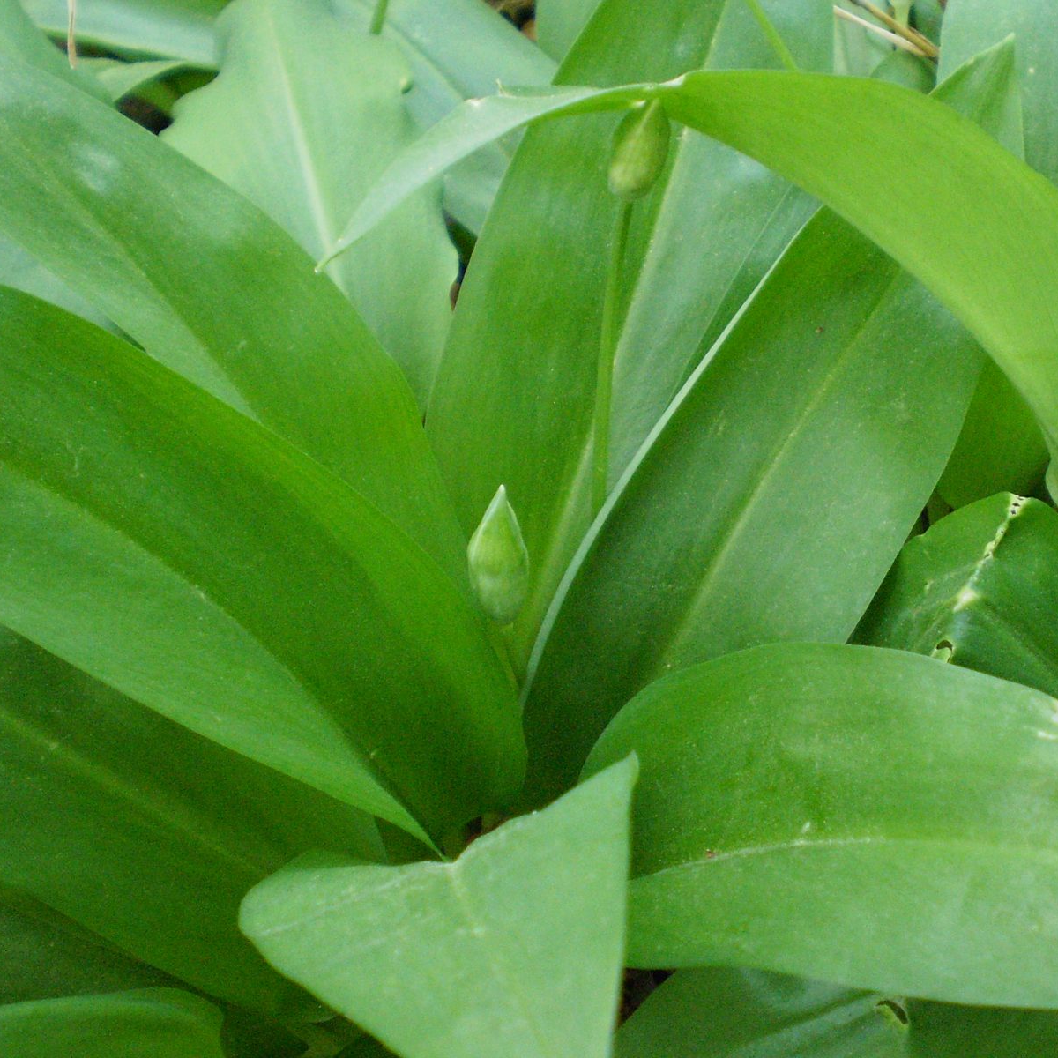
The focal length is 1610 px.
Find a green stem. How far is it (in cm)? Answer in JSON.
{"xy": [607, 356], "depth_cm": 28.0}
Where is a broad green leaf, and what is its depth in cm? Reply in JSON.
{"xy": [956, 845], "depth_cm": 22.3}
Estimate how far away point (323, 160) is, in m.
0.365
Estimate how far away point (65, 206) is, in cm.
28.0
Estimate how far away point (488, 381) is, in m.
0.310
